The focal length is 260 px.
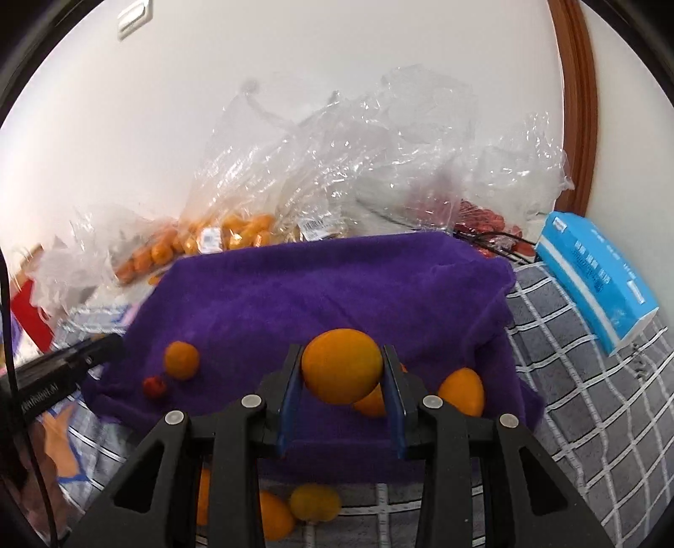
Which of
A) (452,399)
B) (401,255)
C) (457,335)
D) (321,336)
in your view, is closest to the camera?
(321,336)

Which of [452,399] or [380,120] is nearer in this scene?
[452,399]

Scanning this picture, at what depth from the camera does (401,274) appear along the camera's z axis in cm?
25.6

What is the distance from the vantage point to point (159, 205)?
0.393 meters

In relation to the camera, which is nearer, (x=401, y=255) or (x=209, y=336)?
(x=209, y=336)

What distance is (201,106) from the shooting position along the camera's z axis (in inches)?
11.64

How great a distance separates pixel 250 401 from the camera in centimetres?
7.4

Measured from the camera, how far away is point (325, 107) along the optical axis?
31.5 centimetres

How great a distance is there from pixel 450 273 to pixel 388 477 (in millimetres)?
161

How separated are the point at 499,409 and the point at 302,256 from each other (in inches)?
9.04

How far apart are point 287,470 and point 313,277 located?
0.628 ft

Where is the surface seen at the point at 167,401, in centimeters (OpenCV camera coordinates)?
(-14.7, 9.6, 16.7)

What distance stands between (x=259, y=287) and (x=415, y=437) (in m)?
0.237

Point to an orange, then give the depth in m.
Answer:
[342, 366], 0.097 m

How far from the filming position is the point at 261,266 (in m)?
0.280

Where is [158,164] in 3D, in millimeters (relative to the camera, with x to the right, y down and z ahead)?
(-332, -223, 345)

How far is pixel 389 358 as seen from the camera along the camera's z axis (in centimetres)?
10.2

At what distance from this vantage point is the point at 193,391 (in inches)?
6.98
